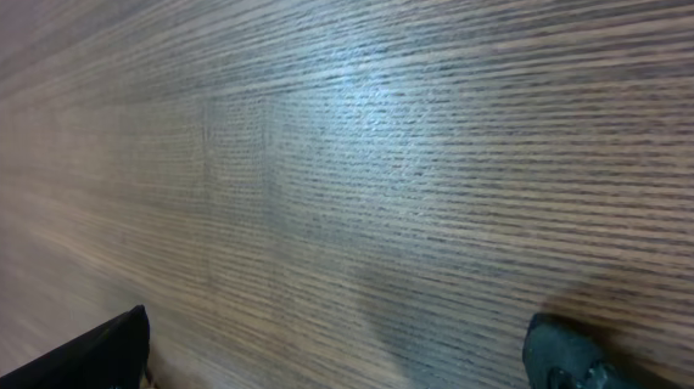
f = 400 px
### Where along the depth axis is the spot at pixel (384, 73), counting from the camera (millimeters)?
106

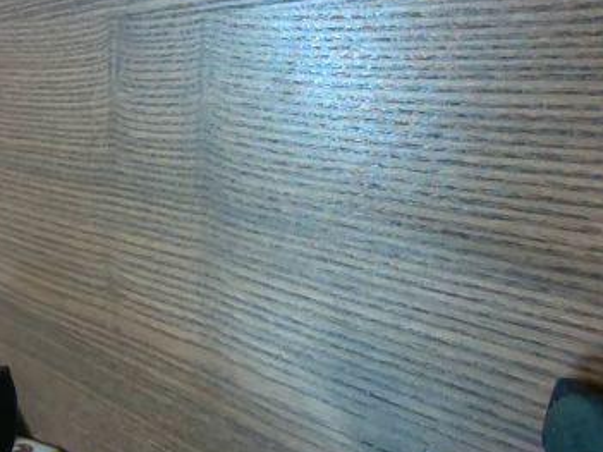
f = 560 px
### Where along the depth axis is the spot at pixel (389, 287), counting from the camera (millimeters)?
111

